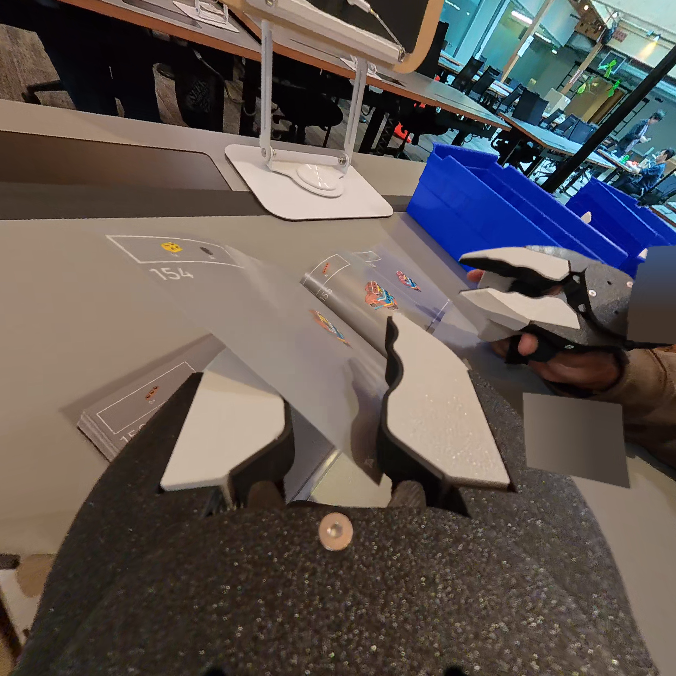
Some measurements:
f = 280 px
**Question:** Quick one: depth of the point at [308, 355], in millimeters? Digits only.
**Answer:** 108

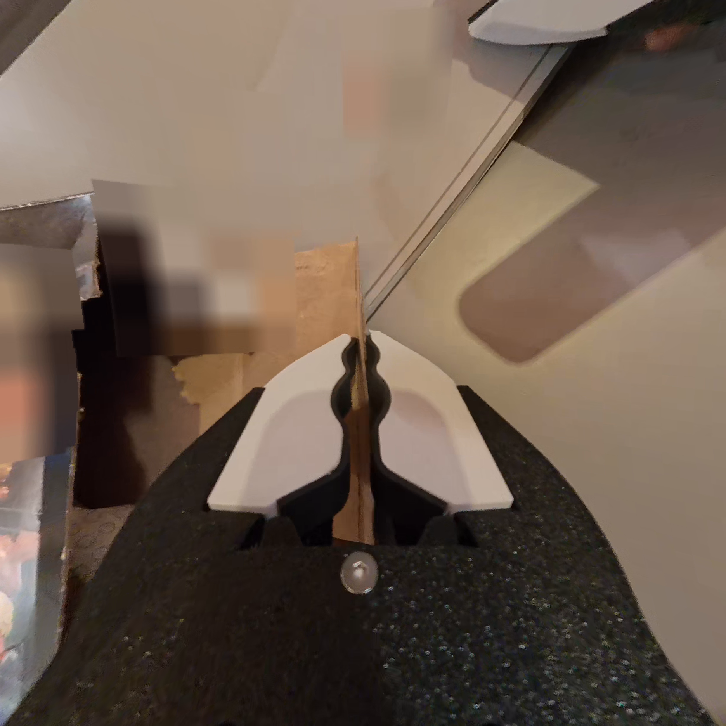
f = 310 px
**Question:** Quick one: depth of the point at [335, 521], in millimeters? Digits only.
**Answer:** 150

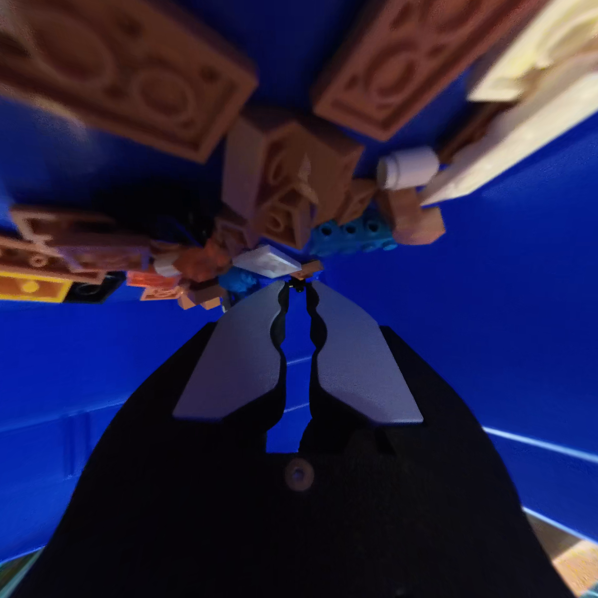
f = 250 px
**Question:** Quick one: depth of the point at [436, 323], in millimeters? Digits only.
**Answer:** 88

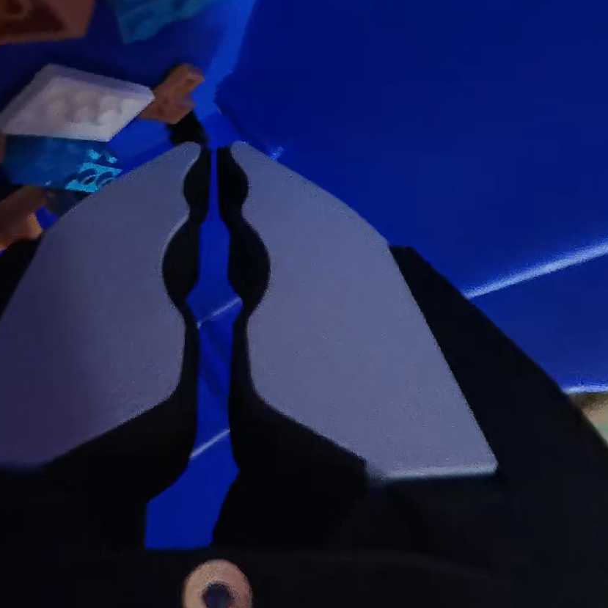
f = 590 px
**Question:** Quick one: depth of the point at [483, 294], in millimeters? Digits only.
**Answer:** 126

